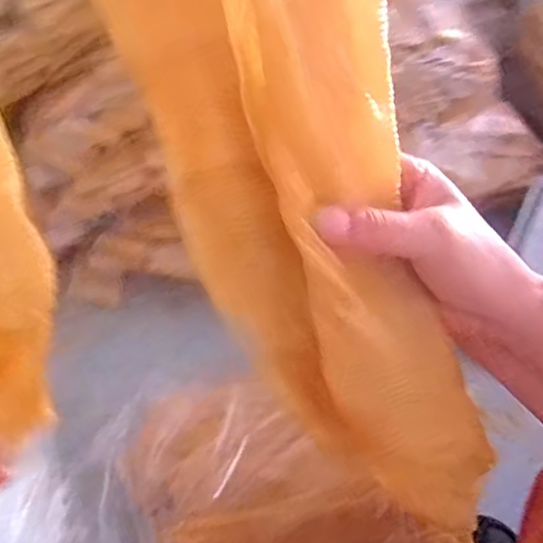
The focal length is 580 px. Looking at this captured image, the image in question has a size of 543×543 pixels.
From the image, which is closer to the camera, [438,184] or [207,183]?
[207,183]

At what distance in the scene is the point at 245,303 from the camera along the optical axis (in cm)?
28.9

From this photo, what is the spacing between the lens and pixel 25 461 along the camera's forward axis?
78.3 cm

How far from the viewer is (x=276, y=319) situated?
0.291 meters

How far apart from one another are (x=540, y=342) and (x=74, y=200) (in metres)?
0.692

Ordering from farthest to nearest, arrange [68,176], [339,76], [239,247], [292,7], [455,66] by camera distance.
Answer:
[455,66] → [68,176] → [239,247] → [339,76] → [292,7]

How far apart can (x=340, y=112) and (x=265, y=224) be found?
0.208ft

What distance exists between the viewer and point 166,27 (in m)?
0.252

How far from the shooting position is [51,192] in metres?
0.828

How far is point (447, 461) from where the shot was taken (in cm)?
30.9

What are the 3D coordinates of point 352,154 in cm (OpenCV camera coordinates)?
(3.8, -5.7, 27.5)

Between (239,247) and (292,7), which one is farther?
(239,247)

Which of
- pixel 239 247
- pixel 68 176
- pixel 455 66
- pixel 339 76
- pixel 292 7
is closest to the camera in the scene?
pixel 292 7

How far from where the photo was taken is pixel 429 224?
27.8 cm

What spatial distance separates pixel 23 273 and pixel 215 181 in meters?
0.098

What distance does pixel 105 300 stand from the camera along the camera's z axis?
0.874m

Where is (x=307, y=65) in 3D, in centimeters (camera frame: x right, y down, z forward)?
(1.5, -9.0, 24.5)

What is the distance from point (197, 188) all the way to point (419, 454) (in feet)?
0.569

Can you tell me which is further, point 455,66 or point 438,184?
point 455,66

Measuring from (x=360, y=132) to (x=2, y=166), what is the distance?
160 mm

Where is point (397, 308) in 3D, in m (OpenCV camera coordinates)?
(0.062, 0.017, 0.298)

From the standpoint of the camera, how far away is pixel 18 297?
0.221 metres

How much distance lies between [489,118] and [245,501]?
0.788 m
